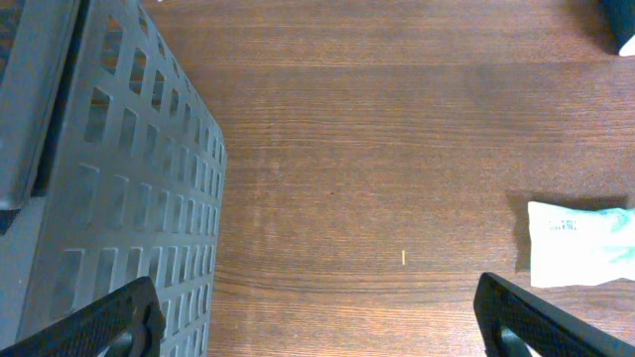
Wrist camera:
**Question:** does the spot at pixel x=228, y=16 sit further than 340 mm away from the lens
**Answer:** Yes

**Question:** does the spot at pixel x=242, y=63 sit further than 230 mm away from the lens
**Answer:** Yes

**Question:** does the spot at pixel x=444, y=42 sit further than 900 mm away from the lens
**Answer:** No

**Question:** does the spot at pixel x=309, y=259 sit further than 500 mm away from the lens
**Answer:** No

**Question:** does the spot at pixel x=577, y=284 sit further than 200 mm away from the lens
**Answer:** Yes

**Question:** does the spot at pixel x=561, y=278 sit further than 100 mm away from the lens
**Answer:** Yes

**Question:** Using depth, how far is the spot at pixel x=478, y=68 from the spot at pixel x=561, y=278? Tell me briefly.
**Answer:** Roughly 249 mm.

